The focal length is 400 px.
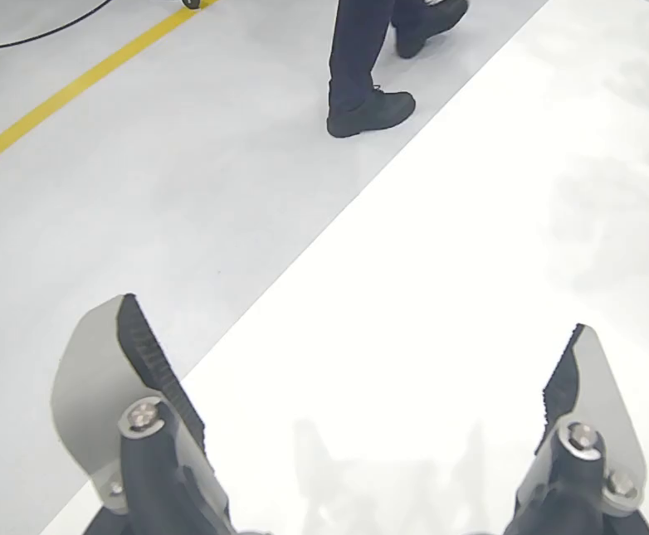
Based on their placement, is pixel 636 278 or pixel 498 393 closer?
pixel 498 393

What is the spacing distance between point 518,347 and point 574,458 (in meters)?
0.24

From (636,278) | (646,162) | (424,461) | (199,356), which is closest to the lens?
(424,461)

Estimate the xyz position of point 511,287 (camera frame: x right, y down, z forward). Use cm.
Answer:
(15.4, 1.6, 31.4)

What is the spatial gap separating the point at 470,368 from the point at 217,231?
39.71 inches

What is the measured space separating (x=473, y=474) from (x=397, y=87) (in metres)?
1.43

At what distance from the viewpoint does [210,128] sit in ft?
4.65

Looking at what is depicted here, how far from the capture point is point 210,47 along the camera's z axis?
1670mm

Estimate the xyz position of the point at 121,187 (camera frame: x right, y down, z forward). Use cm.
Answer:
(-62.8, -24.5, 132.2)

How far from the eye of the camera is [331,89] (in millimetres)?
1278

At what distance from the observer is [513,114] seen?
0.42 m

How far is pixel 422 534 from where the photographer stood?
228 millimetres

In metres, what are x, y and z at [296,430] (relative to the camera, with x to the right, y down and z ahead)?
(-0.020, 0.113, 0.269)

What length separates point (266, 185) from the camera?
1256 millimetres

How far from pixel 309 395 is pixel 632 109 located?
45.9 centimetres

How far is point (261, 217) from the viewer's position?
1193mm

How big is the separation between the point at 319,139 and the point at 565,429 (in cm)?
133.7

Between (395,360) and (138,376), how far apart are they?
0.743 feet

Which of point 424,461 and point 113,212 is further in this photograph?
point 113,212

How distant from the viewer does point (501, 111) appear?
420 millimetres

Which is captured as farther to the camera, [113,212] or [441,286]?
[113,212]

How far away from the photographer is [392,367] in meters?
0.29

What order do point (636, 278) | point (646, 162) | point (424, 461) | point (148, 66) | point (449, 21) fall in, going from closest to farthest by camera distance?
1. point (424, 461)
2. point (636, 278)
3. point (646, 162)
4. point (449, 21)
5. point (148, 66)
